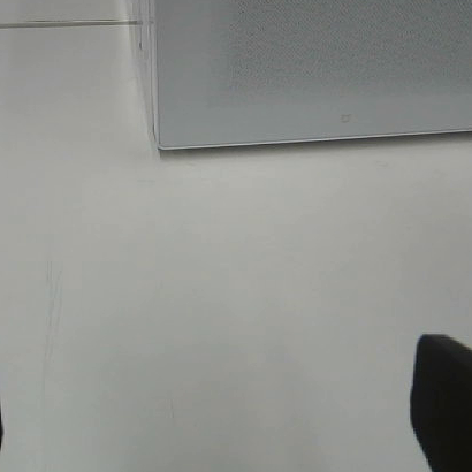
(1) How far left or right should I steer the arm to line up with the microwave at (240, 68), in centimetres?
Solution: Right: 3.1 centimetres
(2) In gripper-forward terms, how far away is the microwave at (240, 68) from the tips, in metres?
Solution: 0.385 metres
